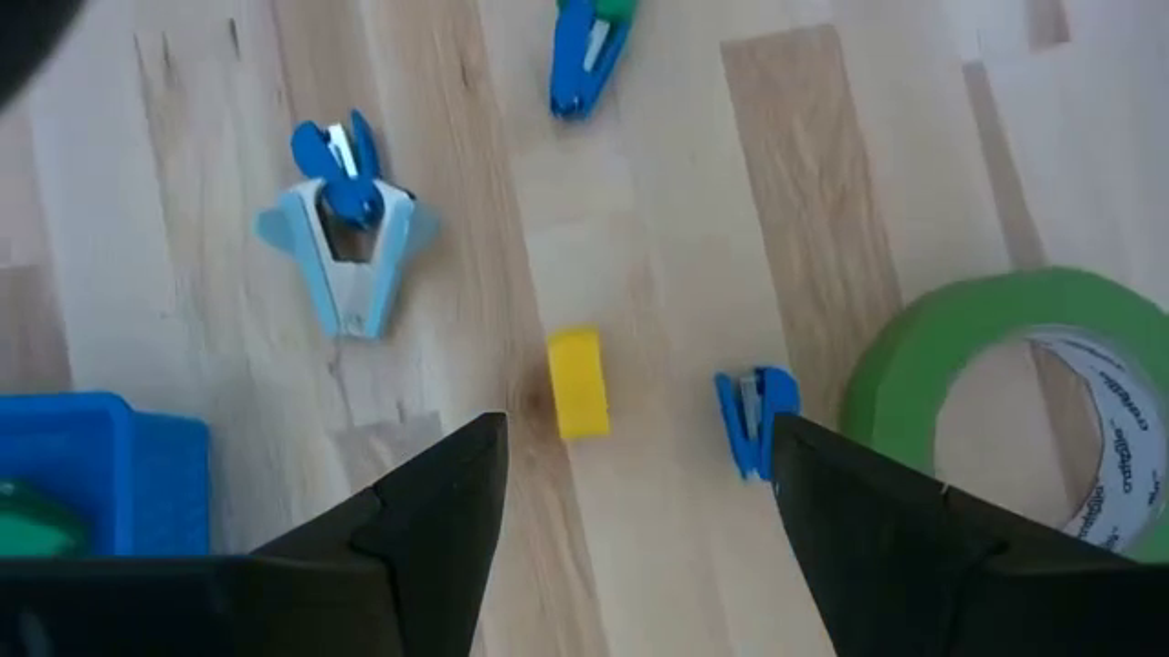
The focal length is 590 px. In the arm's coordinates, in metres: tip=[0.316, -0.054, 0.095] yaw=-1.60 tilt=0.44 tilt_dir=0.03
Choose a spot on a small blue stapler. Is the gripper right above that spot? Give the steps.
Small blue stapler: at (755, 418)
Where the gripper would land: (624, 412)
Offset right in the image ≈ 0.044 m
Offset up in the image ≈ -0.002 m
Image right, in the arm's axes = (cos(yaw), sin(yaw)) = (cos(-1.60), sin(-1.60)) = (-0.029, -1.000)
Image up, in the arm's axes = (-sin(yaw), cos(yaw)) = (1.000, -0.029)
Move = offset right × image right + offset up × image up = 0.044 × (-0.029, -1.000) + (-0.002) × (1.000, -0.029) = (-0.003, -0.044) m
New position = tip + move = (0.316, -0.054) + (-0.003, -0.044) = (0.313, -0.098) m
Length of the move = √((-0.003)² + (-0.044)²) = 0.044 m
Lined up (within 0.02 m)? 0.044 ≥ 0.02, so no
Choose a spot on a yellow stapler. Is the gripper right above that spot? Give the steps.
Yellow stapler: at (579, 384)
Where the gripper would land: (624, 412)
Offset right in the image ≈ -0.015 m
Offset up in the image ≈ 0.011 m
Image right, in the arm's axes = (cos(yaw), sin(yaw)) = (cos(-1.60), sin(-1.60)) = (-0.029, -1.000)
Image up, in the arm's axes = (-sin(yaw), cos(yaw)) = (1.000, -0.029)
Move = offset right × image right + offset up × image up = -0.015 × (-0.029, -1.000) + 0.011 × (1.000, -0.029) = (0.011, 0.015) m
New position = tip + move = (0.316, -0.054) + (0.011, 0.015) = (0.327, -0.039) m
Length of the move = √(0.011² + 0.015²) = 0.019 m
Lined up (within 0.02 m)? 0.019 < 0.02, so yes
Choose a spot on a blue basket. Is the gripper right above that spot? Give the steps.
Blue basket: at (83, 475)
Where the gripper would land: (624, 412)
Offset right in the image ≈ -0.195 m
Offset up in the image ≈ -0.023 m
Image right, in the arm's axes = (cos(yaw), sin(yaw)) = (cos(-1.60), sin(-1.60)) = (-0.029, -1.000)
Image up, in the arm's axes = (-sin(yaw), cos(yaw)) = (1.000, -0.029)
Move = offset right × image right + offset up × image up = -0.195 × (-0.029, -1.000) + (-0.023) × (1.000, -0.029) = (-0.017, 0.196) m
New position = tip + move = (0.316, -0.054) + (-0.017, 0.196) = (0.299, 0.142) m
Length of the move = √((-0.017)² + 0.196²) = 0.197 m
Lined up (within 0.02 m)? 0.197 ≥ 0.02, so no
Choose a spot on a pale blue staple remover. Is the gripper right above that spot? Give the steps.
Pale blue staple remover: at (347, 219)
Where the gripper would land: (624, 412)
Offset right in the image ≈ -0.097 m
Offset up in the image ≈ 0.067 m
Image right, in the arm's axes = (cos(yaw), sin(yaw)) = (cos(-1.60), sin(-1.60)) = (-0.029, -1.000)
Image up, in the arm's axes = (-sin(yaw), cos(yaw)) = (1.000, -0.029)
Move = offset right × image right + offset up × image up = -0.097 × (-0.029, -1.000) + 0.067 × (1.000, -0.029) = (0.070, 0.095) m
New position = tip + move = (0.316, -0.054) + (0.070, 0.095) = (0.386, 0.041) m
Length of the move = √(0.070² + 0.095²) = 0.118 m
Lined up (within 0.02 m)? 0.118 ≥ 0.02, so no
